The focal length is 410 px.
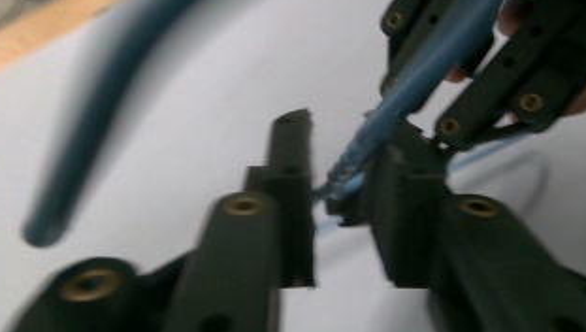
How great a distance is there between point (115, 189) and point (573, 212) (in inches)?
11.69

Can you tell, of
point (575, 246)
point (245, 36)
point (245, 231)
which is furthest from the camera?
point (245, 36)

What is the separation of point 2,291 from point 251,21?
290mm

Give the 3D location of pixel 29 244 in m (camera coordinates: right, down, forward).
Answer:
(-0.156, 0.046, 0.247)

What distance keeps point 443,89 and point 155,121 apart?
0.740ft

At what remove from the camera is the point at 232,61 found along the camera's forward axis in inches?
14.05

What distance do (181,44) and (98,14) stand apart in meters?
0.143

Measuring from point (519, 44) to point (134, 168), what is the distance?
243mm

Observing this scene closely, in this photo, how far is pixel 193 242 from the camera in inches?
9.67

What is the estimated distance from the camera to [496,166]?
0.901ft

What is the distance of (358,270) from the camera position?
0.230 metres

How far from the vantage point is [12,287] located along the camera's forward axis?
23.0 centimetres

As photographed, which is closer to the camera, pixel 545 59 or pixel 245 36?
pixel 545 59

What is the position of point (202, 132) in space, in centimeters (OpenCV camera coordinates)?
(-6.5, -2.4, 30.4)

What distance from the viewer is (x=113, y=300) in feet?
0.194

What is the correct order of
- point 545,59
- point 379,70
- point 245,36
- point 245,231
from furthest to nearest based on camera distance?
point 245,36 → point 379,70 → point 545,59 → point 245,231

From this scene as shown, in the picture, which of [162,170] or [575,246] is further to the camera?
[162,170]

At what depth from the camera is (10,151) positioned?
0.296 meters

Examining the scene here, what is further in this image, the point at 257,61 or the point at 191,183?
the point at 257,61

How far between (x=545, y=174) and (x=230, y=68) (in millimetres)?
254

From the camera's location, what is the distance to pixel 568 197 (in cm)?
25.8

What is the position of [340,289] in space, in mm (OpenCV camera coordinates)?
(26, 69, 223)

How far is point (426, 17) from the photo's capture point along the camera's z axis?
14.2 cm
